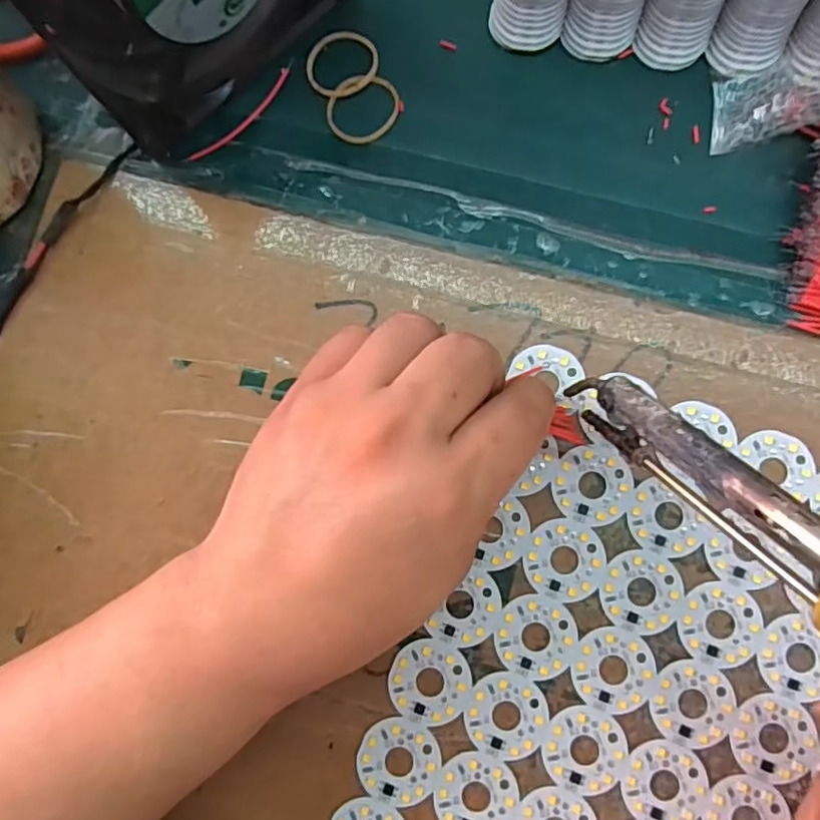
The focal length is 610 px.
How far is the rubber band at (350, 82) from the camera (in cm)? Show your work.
Endpoints: (305, 65), (378, 65)
True span ≈ 3.2 cm
Apparent span = 378 - 305 = 73 px
Distance from the camera = focal length × true span / apparent span = 610 × 3.2 / 73 = 26.7 cm
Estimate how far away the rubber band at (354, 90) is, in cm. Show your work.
Endpoints: (326, 110), (403, 110)
True span ≈ 3.3 cm
Apparent span = 403 - 326 = 77 px
Distance from the camera = focal length × true span / apparent span = 610 × 3.3 / 77 = 26.1 cm
